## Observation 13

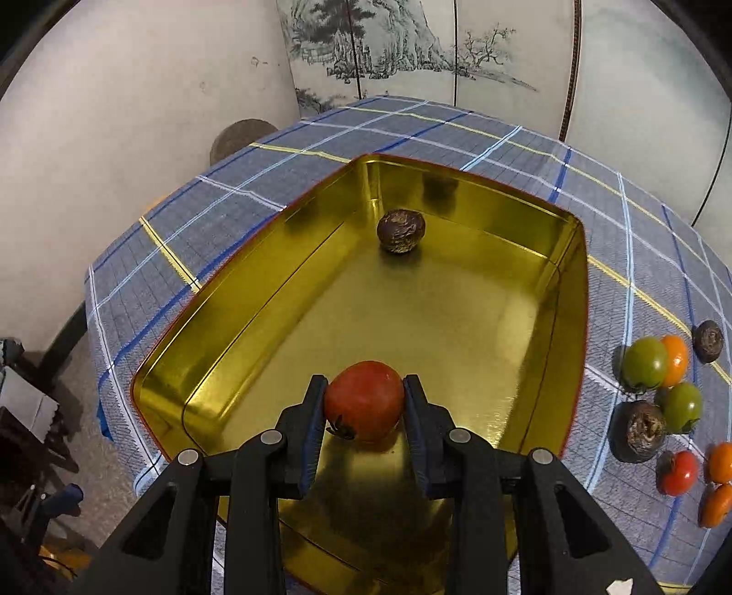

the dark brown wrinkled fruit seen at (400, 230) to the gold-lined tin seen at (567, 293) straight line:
12cm.
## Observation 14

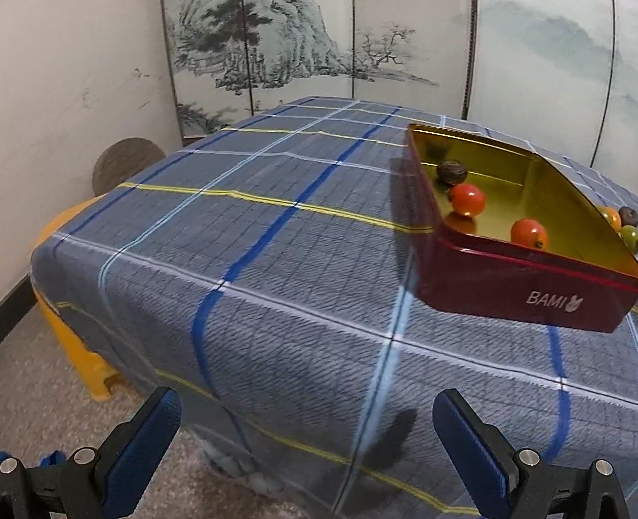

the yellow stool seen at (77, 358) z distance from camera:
61cm.
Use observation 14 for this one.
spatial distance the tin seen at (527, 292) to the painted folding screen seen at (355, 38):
127cm.
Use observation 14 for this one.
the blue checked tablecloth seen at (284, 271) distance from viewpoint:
19cm.
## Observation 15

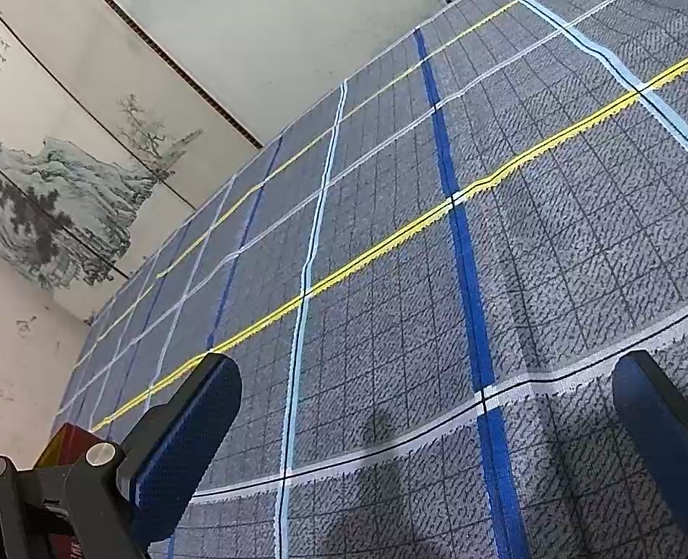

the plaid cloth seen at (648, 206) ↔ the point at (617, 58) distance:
11cm.
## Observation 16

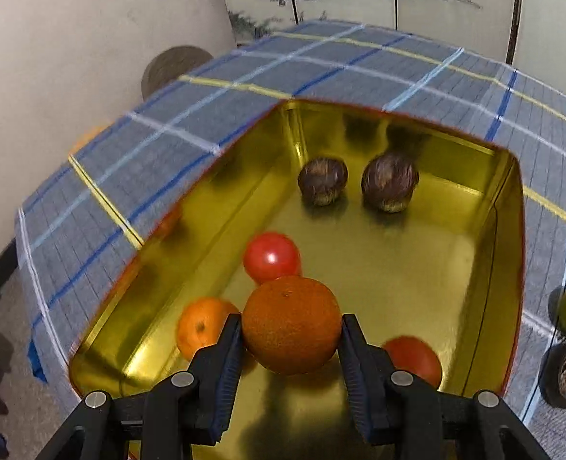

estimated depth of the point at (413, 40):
41cm.
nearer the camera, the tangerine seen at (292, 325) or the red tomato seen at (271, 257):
The tangerine.
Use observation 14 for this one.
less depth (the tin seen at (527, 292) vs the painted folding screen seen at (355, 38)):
The tin.
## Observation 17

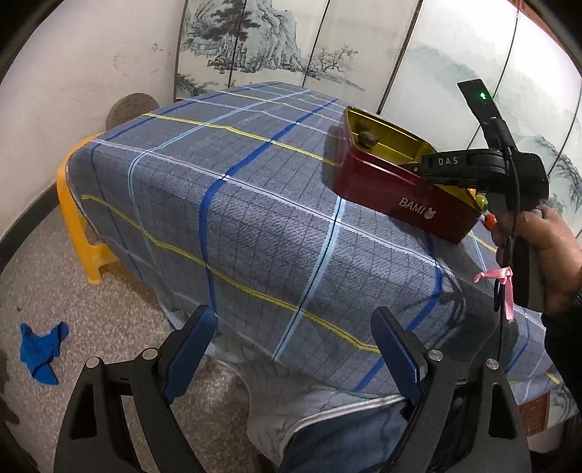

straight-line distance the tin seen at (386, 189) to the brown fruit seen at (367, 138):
18cm.
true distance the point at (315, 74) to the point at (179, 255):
125cm.
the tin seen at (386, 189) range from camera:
19cm.
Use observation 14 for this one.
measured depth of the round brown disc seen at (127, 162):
131cm.
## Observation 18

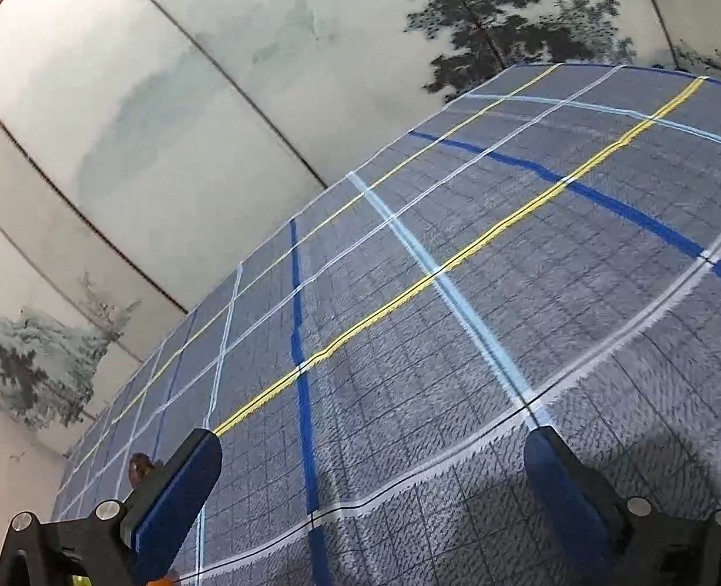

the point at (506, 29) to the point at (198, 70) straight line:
66cm.
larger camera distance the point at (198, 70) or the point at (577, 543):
The point at (198, 70).
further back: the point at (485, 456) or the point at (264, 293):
The point at (264, 293).
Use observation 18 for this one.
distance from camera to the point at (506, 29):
57cm.
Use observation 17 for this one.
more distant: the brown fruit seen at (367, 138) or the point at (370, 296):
The brown fruit seen at (367, 138).
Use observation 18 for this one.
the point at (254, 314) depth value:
36cm.
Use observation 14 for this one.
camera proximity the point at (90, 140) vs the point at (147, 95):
The point at (90, 140).
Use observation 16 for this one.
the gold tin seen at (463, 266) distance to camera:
16cm.
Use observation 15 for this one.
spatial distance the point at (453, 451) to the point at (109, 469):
10cm.
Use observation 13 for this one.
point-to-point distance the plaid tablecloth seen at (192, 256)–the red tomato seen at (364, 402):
22cm.
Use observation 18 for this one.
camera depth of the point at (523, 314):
15cm.
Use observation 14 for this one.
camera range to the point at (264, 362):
15cm.
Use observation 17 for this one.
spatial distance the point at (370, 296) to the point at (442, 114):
111cm.
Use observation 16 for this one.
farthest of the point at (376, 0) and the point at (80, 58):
The point at (80, 58).
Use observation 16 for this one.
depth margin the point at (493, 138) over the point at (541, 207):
6cm.
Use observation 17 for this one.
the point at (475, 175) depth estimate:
13cm.
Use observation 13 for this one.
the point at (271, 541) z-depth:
4cm.
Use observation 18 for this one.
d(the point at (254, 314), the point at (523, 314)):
27cm.
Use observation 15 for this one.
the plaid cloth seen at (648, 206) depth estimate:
13cm.
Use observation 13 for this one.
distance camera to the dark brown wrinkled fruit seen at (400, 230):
18cm.
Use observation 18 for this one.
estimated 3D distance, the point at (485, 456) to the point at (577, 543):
6cm.
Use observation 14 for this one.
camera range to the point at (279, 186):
29cm.
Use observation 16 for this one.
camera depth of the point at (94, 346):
12cm.
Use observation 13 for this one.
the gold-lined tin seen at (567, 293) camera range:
14cm.
